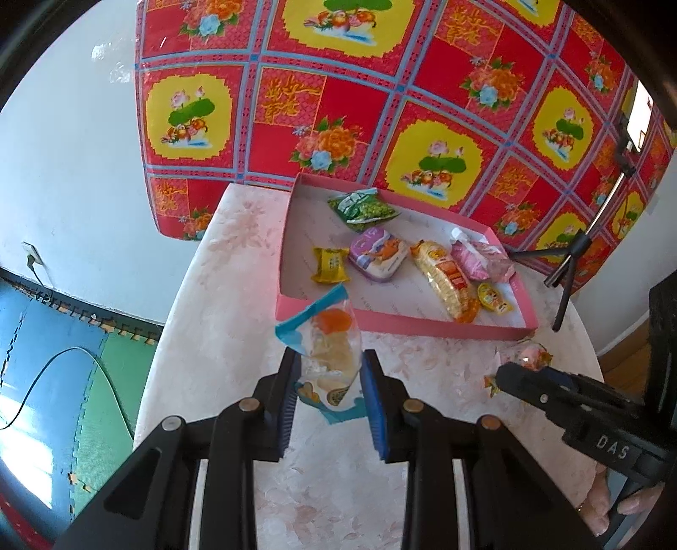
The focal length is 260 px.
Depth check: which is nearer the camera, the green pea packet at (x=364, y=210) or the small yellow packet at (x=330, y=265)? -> The small yellow packet
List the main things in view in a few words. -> Wrapped snacks, pink-edged box, table, patterned red cloth, grippers, floor mats
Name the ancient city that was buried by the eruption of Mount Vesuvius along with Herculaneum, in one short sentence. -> The city was Pompeii.
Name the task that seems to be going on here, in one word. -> Sorting
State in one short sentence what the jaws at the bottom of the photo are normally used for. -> They are used for gripping and picking up objects.
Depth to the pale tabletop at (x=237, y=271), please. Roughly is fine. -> 206 millimeters
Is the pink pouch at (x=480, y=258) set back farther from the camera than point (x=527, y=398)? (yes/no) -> Yes
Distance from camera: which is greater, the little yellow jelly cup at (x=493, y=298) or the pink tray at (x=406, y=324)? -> The little yellow jelly cup
